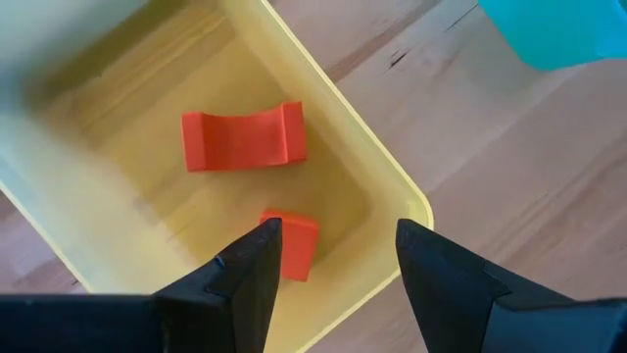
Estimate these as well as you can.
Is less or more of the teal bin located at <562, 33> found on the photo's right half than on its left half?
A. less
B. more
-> B
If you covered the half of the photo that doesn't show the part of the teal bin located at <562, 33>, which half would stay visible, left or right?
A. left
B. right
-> B
